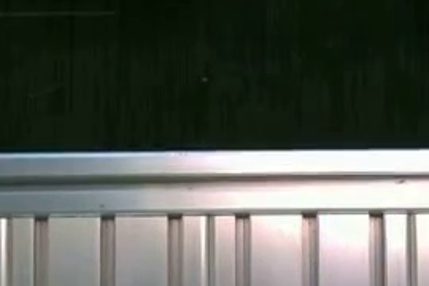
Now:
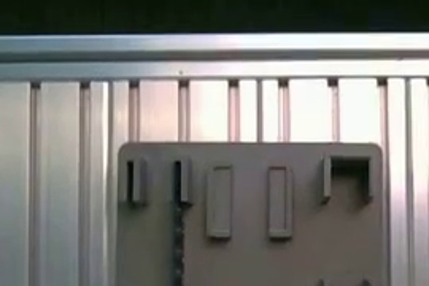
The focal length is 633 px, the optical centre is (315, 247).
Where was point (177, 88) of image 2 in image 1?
[99, 225]
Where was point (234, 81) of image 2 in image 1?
[176, 216]
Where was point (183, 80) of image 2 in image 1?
[107, 215]
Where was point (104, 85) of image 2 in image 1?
[0, 221]
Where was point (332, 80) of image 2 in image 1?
[309, 214]
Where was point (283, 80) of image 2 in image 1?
[242, 214]
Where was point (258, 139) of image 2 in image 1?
out of view
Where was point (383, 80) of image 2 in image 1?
[378, 214]
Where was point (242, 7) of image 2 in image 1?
[225, 42]
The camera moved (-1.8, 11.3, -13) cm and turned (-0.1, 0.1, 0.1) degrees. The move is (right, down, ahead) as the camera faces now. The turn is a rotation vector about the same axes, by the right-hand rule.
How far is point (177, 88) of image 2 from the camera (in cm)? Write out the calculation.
Same point in image 1: (99, 225)
Lens distortion: small
Corrected for the turn = (99, 225) rotated by (0.1, -0.1, -0.1) degrees = (98, 224)
Shift in y = 224 − 88 = 136 px
Pixels from centre = 224 − 247 = -23 px
Depth = (focal length × move down − pixels from centre × move ahead) ÷ shift = (633 × 11.3 − (-23) × (-13)) ÷ 136 = (7152.9 − 299) ÷ 136 = 6853.9 ÷ 136 = 50.4 cm
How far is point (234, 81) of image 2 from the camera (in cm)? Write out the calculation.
Same point in image 1: (176, 216)
Lens distortion: small
Corrected for the turn = (176, 216) rotated by (0.1, -0.1, -0.1) degrees = (175, 215)
Shift in y = 215 − 81 = 134 px
Pixels from centre = 215 − 247 = -32 px
Depth = (focal length × move down − pixels from centre × move ahead) ÷ shift = (633 × 11.3 − (-32) × (-13)) ÷ 134 = (7152.9 − 416) ÷ 134 = 6736.9 ÷ 134 = 50.3 cm
